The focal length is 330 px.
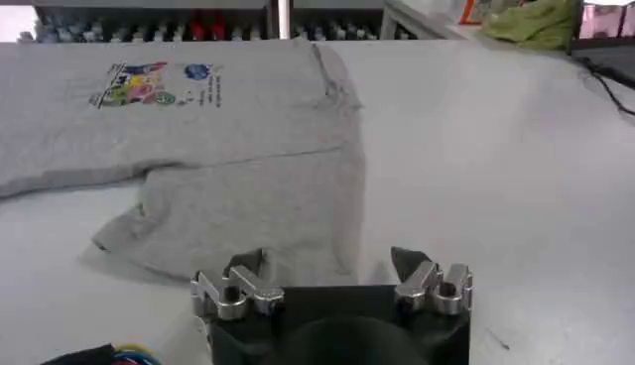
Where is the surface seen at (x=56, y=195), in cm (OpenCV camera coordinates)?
(-21.9, 0.6, 26.8)

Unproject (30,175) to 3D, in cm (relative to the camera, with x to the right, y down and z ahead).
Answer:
(-24.6, -1.1, 27.4)

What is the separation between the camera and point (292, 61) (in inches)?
20.27

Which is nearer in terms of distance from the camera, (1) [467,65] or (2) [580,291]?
(2) [580,291]

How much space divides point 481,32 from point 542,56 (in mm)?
162

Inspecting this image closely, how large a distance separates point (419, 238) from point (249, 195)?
5.61 inches

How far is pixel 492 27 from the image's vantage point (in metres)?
0.690

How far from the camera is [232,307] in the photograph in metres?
0.129

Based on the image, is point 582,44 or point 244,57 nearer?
point 244,57

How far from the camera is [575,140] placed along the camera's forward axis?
0.386 metres

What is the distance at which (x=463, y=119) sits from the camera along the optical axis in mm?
406

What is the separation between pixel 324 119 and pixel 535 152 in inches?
9.32

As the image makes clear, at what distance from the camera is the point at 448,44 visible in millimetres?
645

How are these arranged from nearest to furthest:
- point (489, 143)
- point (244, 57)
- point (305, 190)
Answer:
point (305, 190), point (489, 143), point (244, 57)

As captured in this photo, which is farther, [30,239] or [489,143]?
[489,143]

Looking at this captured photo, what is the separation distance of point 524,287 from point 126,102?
1.442 ft

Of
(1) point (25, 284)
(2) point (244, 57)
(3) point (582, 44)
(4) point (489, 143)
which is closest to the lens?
(1) point (25, 284)

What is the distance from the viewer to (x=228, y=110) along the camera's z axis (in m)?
0.386

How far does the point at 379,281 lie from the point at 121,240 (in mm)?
186

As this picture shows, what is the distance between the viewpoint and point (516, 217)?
0.914 feet

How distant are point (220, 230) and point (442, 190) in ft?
0.643

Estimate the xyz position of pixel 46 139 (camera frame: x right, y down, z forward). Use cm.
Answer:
(-27.3, -4.9, 32.1)

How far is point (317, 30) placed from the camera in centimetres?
138.3
